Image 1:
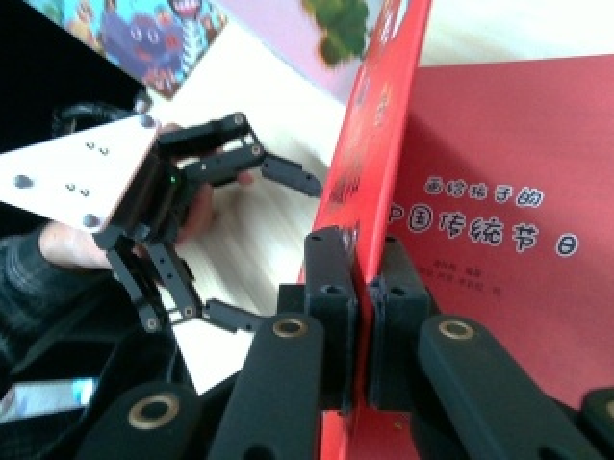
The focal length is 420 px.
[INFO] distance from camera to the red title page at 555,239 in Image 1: 0.179 meters
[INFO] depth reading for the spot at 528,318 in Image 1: 0.178 meters
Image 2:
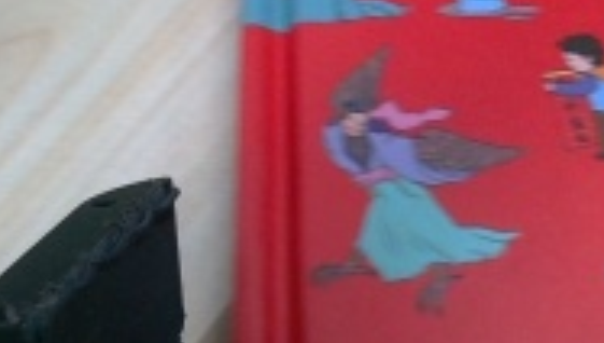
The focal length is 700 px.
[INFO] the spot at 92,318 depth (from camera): 0.069 meters
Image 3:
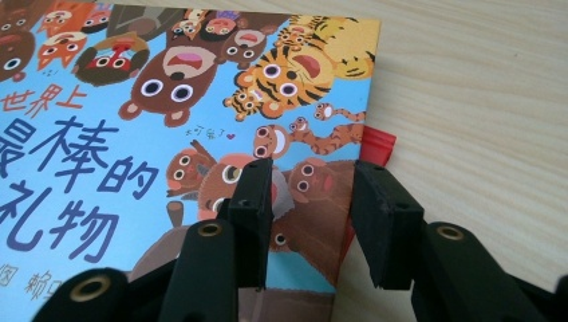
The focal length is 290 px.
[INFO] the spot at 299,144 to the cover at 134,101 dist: 0.092 meters
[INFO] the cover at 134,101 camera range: 0.150 meters
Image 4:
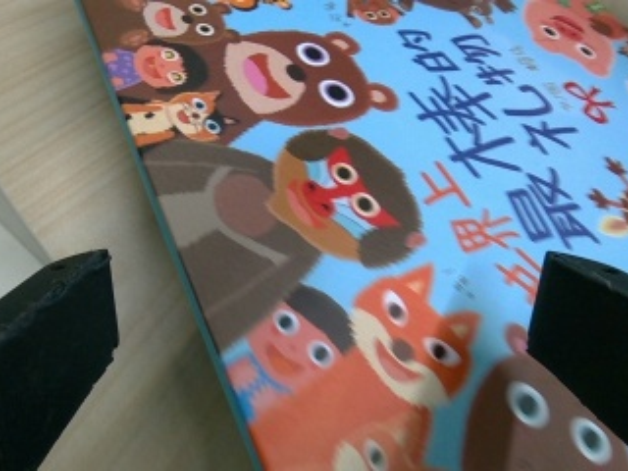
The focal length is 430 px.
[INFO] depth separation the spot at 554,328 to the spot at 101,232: 0.044 meters
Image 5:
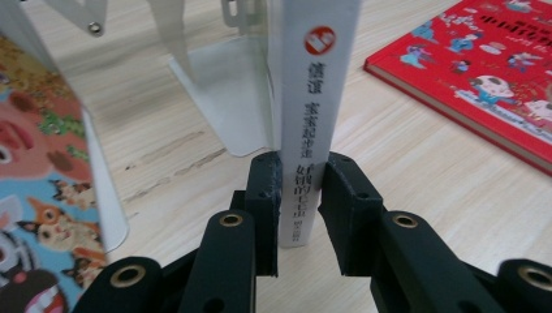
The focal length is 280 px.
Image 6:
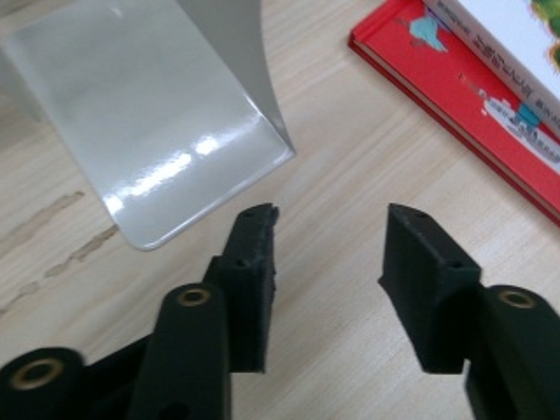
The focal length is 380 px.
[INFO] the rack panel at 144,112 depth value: 0.186 meters
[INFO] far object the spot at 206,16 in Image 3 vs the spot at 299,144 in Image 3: the spot at 206,16 in Image 3
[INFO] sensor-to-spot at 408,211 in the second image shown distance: 0.108 meters
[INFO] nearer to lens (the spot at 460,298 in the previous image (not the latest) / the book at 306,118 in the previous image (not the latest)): the spot at 460,298 in the previous image (not the latest)
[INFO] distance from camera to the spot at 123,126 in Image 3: 0.140 meters
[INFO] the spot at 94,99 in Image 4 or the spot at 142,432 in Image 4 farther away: the spot at 94,99 in Image 4
